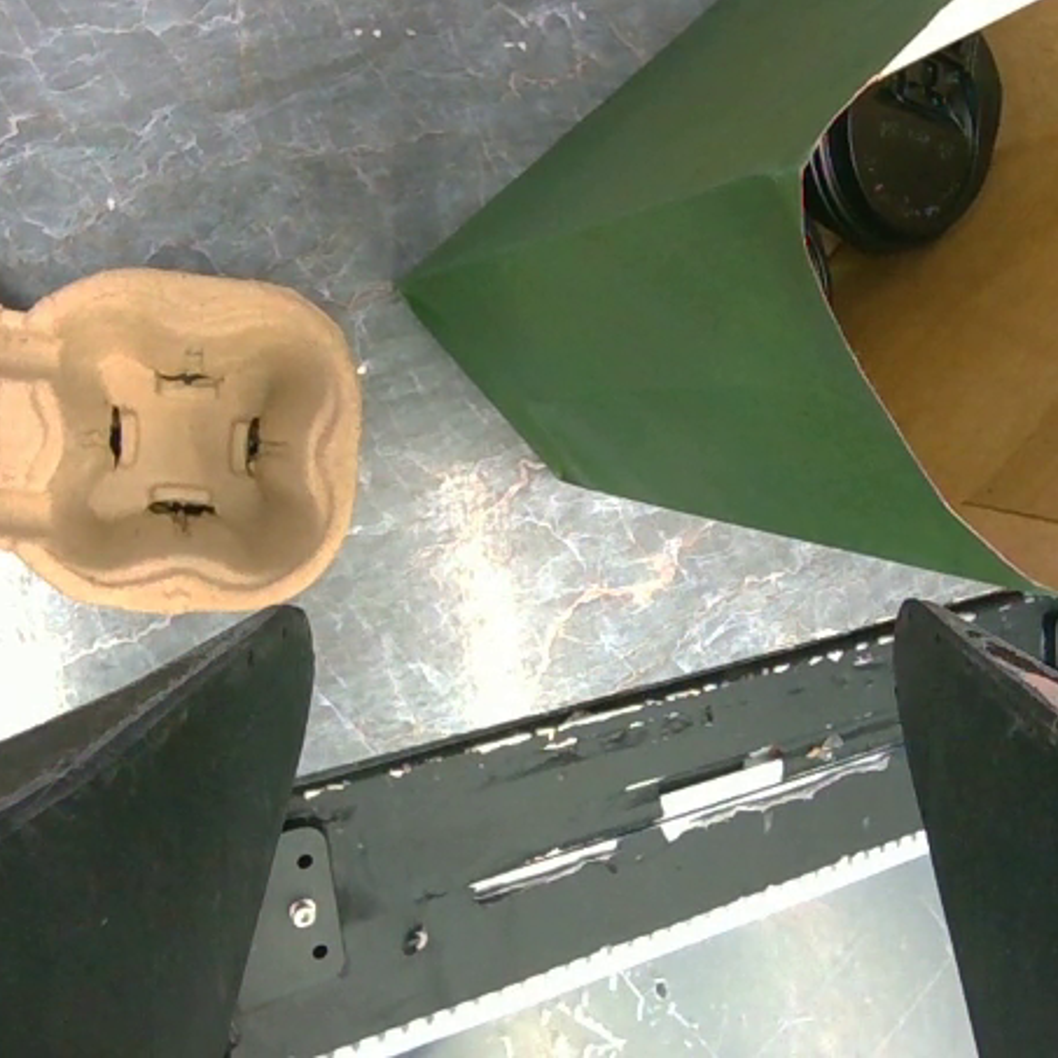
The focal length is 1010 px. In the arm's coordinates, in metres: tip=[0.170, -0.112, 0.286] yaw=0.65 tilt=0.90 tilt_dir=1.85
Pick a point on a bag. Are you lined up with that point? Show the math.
Bag: pixel (935, 421)
Spot straight below the gripper: (350, 521)
Offset right in the image ≈ 0.151 m
Offset up in the image ≈ 0.031 m
Image right, in the arm's axes = (cos(yaw), sin(yaw)) = (cos(0.65), sin(0.65)) = (0.796, 0.605)
Image up, in the arm's axes = (-sin(yaw), cos(yaw)) = (-0.605, 0.796)
Move = offset right × image right + offset up × image up = 0.151 × (0.796, 0.605) + 0.031 × (-0.605, 0.796) = (0.101, 0.116) m
Target = tip + move = (0.170, -0.112) + (0.101, 0.116) = (0.271, 0.004) m
Length of the move = √(0.101² + 0.116²) = 0.154 m
Lined up (within 0.02 m)? 0.154 ≥ 0.02, so no
